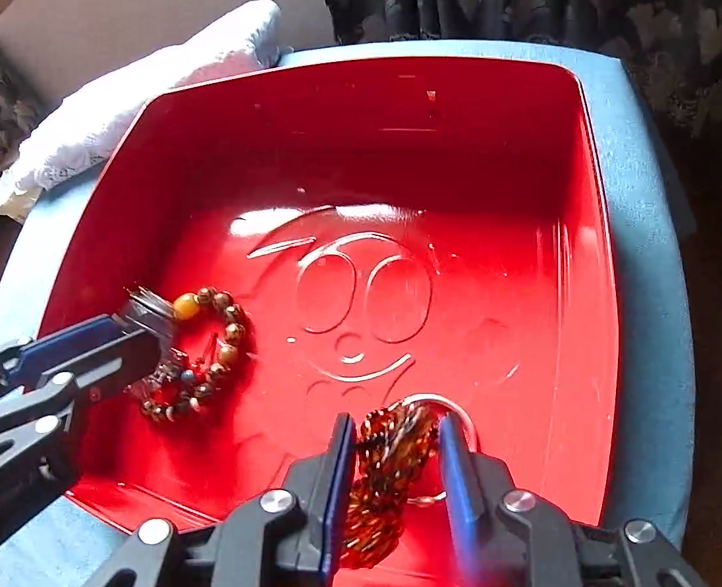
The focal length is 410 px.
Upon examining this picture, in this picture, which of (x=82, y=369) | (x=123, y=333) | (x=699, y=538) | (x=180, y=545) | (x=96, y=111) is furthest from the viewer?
(x=699, y=538)

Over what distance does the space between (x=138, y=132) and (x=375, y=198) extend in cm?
15.7

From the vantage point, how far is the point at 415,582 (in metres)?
0.132

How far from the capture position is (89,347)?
0.150 meters

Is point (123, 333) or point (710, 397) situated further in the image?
point (710, 397)

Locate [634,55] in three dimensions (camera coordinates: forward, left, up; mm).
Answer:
(636, -589, 557)

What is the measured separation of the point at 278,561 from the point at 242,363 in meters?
0.146

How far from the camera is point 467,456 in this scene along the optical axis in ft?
0.307

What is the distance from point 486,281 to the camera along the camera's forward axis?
0.190m

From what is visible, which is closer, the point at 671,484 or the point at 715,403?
the point at 671,484

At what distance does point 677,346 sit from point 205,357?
244 millimetres

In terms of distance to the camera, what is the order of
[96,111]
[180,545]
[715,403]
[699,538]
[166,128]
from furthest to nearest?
[715,403] → [699,538] → [96,111] → [166,128] → [180,545]

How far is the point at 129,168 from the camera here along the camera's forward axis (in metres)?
0.212

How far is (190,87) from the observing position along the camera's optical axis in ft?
0.683

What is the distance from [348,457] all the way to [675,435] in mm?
154

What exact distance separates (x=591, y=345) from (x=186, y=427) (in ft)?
0.636

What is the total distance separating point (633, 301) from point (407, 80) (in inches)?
6.23

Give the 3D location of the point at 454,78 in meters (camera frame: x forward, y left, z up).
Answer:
(0.176, -0.043, 0.108)

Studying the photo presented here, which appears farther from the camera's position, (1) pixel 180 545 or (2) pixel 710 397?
(2) pixel 710 397

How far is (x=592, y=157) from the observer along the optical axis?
12.9 centimetres

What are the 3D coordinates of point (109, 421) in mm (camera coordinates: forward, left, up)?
(200, 153, -73)

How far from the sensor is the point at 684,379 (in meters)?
0.145

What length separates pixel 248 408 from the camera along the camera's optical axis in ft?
0.623
